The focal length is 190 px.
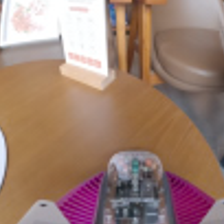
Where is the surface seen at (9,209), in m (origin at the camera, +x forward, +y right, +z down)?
(0.182, -0.126, 0.117)

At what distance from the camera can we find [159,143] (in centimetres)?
24.5

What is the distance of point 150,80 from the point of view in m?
0.758

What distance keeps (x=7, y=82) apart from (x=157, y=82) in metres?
0.569

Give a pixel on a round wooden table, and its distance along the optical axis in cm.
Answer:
(66, 124), 27.9 cm

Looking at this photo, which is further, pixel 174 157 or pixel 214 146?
pixel 214 146

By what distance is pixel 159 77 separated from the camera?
2.429ft

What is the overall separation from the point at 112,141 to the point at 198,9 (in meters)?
0.906

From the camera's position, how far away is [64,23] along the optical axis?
1.013 ft

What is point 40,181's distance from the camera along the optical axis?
0.699ft

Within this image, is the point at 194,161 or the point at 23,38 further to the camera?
the point at 23,38

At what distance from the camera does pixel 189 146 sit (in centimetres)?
23.8

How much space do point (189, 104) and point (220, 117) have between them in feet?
0.728

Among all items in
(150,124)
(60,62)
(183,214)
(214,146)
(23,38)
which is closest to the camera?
(183,214)

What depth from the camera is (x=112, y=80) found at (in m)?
0.352

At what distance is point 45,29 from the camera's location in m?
0.763

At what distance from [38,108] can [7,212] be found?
0.582ft

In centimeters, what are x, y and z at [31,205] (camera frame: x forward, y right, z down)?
(18.9, -9.6, 10.8)
